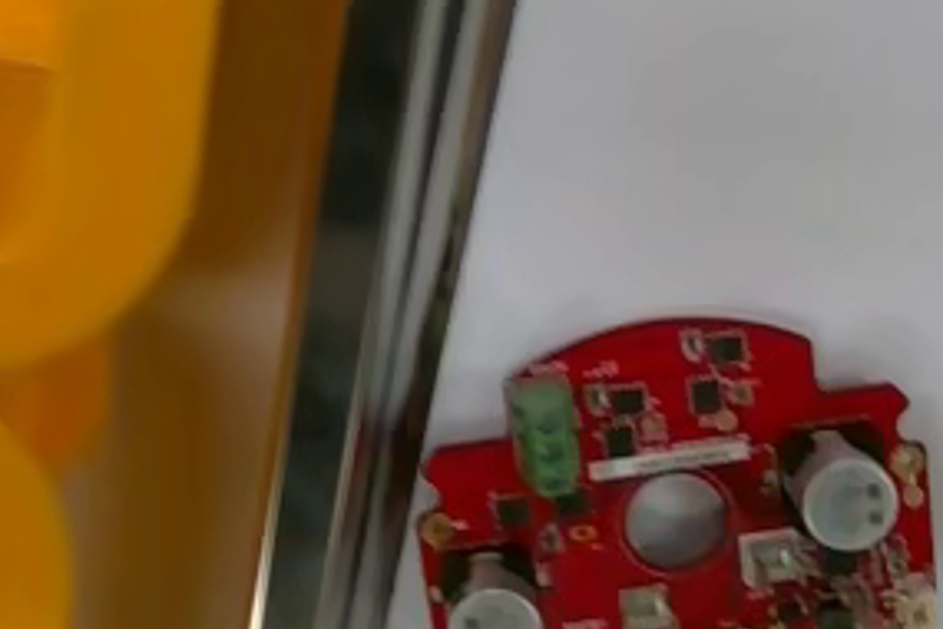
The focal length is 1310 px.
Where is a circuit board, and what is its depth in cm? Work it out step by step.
Position in the image: (660, 554)
Edge pixels: (426, 575), (931, 537)
Size in the image = √((931 − 426)² + (575 − 537)²) = 506 px
Actual size ≈ 9.1 cm
Depth = focal length × actual size / size in the image = 1310 × 9.1 / 506 = 23.6 cm
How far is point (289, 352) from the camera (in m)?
0.19
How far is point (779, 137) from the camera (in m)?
0.22
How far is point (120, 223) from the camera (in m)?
0.14
